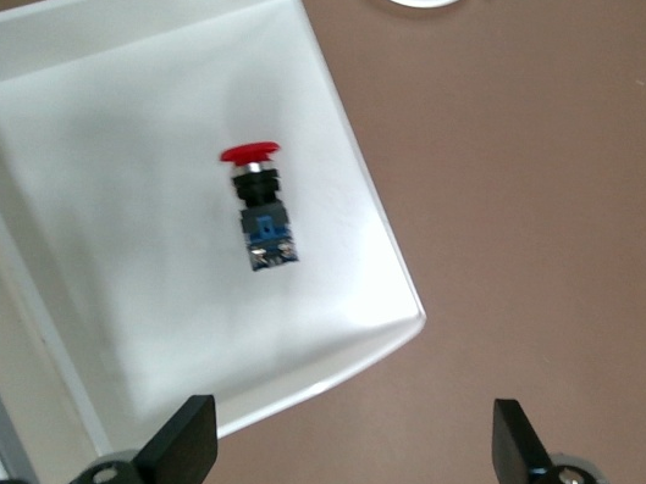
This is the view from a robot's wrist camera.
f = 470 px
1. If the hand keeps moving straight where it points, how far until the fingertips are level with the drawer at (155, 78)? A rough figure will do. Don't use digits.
Seventeen centimetres
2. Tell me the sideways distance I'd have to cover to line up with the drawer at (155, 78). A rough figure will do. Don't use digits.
Fifteen centimetres left
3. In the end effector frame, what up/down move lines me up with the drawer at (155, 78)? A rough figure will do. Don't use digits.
Fifteen centimetres up
